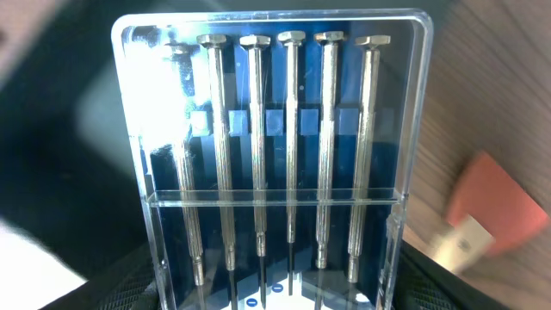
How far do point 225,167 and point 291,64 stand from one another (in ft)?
0.119

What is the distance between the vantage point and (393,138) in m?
0.084

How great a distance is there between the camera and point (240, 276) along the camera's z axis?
97 millimetres

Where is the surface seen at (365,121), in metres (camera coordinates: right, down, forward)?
(0.028, -0.010, 0.083)

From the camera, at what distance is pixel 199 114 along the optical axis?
8.3 cm

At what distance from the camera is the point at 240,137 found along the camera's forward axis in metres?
0.085

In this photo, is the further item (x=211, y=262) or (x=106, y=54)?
(x=106, y=54)

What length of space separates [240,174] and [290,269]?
0.039m

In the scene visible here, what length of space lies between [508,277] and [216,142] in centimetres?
35.1

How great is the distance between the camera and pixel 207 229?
0.299 feet

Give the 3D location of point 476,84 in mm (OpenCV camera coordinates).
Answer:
(191, -65, 260)

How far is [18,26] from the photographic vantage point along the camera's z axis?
0.230 m

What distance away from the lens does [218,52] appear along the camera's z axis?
78 mm

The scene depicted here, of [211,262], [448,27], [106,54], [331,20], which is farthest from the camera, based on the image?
[448,27]

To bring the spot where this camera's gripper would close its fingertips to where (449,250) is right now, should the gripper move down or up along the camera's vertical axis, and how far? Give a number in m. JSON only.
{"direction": "down", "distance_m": 0.055}

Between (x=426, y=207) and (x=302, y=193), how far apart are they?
23.4 centimetres

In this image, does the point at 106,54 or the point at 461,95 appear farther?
the point at 461,95

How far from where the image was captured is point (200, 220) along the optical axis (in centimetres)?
9.0

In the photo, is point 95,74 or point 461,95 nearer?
point 95,74

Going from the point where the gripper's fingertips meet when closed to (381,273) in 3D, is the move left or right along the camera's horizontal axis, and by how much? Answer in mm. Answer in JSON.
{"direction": "right", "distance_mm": 37}

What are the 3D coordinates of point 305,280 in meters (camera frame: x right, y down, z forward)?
(0.011, 0.044, 0.098)

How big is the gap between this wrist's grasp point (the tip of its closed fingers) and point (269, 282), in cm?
1.1

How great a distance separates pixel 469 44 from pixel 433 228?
6.97 inches

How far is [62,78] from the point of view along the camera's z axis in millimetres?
197

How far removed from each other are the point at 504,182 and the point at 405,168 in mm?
250

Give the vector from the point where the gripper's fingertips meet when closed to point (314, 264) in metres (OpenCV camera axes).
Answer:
(0.014, 0.003, 0.001)

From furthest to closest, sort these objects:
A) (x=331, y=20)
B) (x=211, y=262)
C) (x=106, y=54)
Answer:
(x=106, y=54)
(x=211, y=262)
(x=331, y=20)
